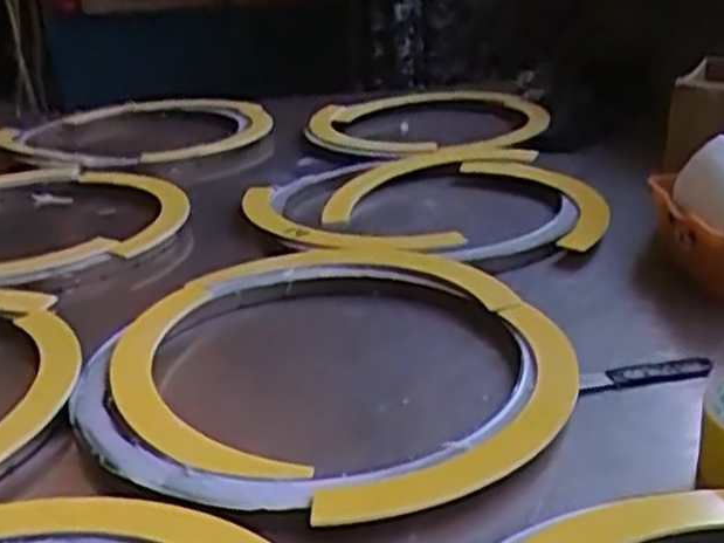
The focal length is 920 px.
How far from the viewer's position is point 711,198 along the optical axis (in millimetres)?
753

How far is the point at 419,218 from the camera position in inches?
40.15

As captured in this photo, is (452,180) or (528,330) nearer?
(528,330)

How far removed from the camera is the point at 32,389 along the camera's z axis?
668 millimetres

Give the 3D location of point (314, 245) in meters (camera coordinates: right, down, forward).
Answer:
(-0.045, -0.025, 0.867)

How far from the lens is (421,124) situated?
4.286 feet

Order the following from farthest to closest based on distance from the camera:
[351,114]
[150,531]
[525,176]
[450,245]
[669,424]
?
1. [351,114]
2. [525,176]
3. [450,245]
4. [669,424]
5. [150,531]

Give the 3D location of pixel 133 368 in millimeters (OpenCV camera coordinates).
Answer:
(-162, 68, 663)

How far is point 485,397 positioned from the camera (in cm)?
63.9

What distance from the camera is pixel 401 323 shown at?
2.464ft

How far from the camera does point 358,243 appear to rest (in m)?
0.84

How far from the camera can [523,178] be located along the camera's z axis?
1.00 m

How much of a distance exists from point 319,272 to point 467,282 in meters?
0.13

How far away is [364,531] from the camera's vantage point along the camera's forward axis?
0.50 meters

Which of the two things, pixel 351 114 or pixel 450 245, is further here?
pixel 351 114

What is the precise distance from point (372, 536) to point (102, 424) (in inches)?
8.25

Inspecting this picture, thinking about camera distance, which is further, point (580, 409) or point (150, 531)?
point (580, 409)

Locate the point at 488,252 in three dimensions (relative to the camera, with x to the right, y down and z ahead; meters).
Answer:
(0.113, -0.017, 0.823)

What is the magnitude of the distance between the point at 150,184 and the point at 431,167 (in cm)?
31.4

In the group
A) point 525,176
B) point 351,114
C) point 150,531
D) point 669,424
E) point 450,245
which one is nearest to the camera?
point 150,531

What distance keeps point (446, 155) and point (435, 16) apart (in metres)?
0.85

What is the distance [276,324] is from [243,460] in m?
0.23

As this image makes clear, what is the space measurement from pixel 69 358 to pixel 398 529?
299 mm
